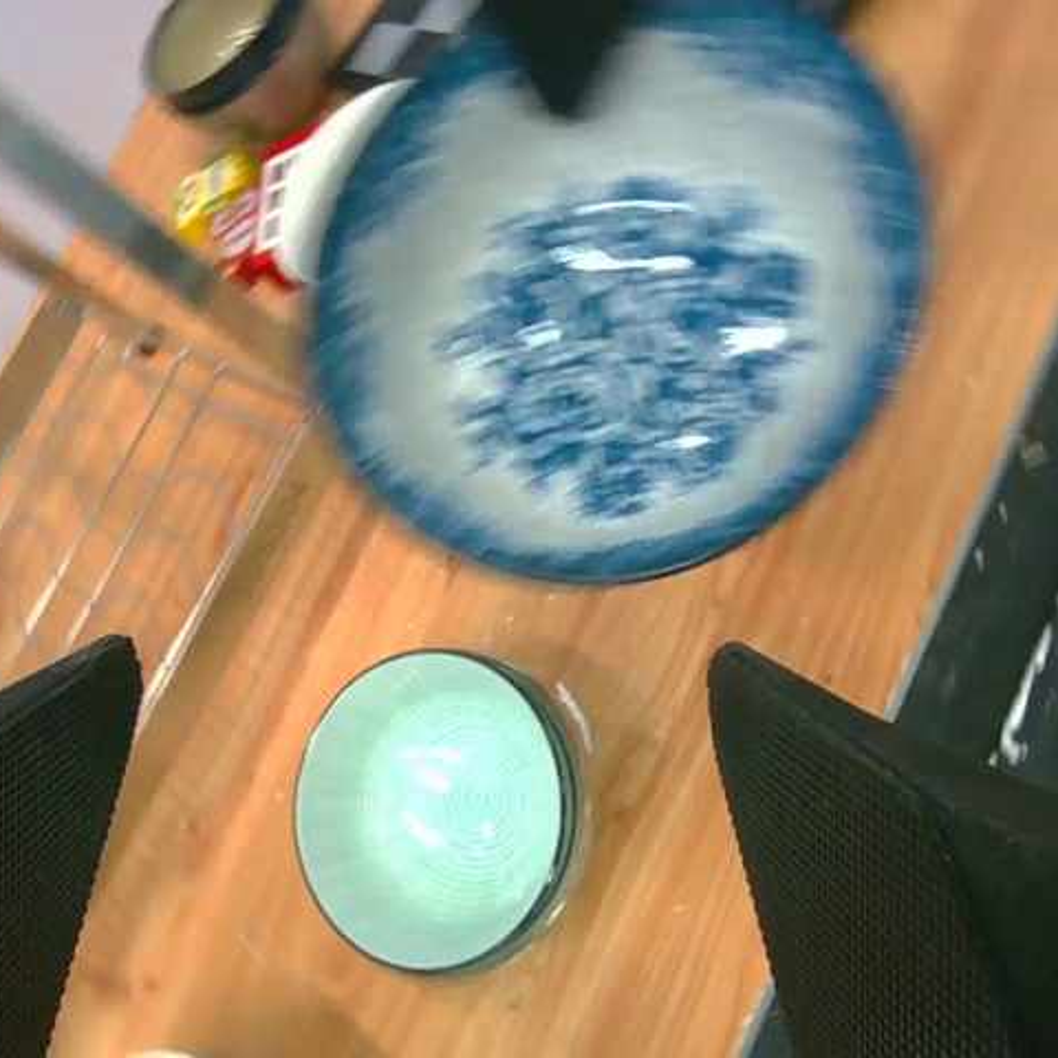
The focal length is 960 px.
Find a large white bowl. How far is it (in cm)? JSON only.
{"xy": [618, 285], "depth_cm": 21.8}
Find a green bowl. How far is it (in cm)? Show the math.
Pixel: (437, 805)
Edge pixels: (439, 651), (439, 973)
Size in pixels = 973 − 651 = 322 px
Physical size ≈ 11.1 cm
Distance = focal length × physical size / size in pixels = 960 × 11.1 / 322 = 33.1 cm
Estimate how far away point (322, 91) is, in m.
0.63
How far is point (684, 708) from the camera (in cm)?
37.9
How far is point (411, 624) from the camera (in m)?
0.47
